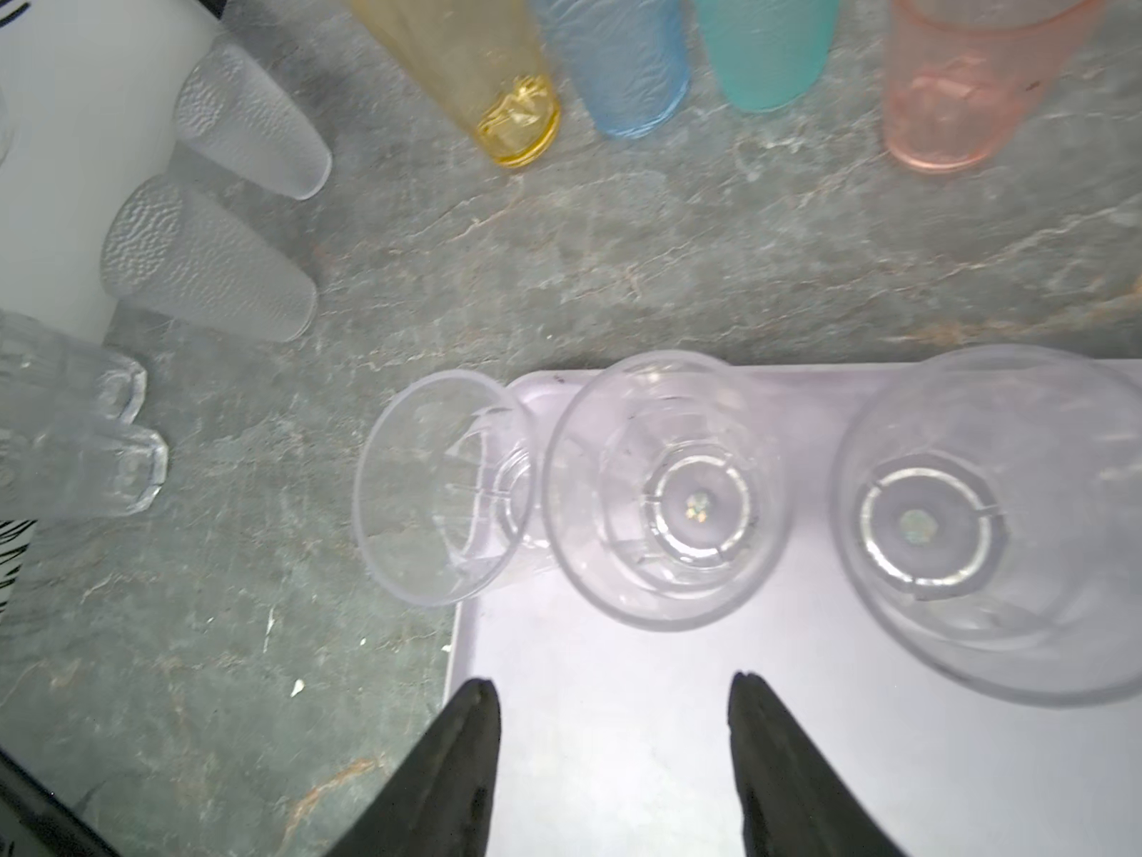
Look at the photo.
Moving sideways at a steady speed, the frosted colourless plastic tumbler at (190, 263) would exit the picture quickest by heading which way, left or right?
Left.
To move the frosted colourless plastic tumbler to the centre of the picture, should it be slid left or right?
Right.
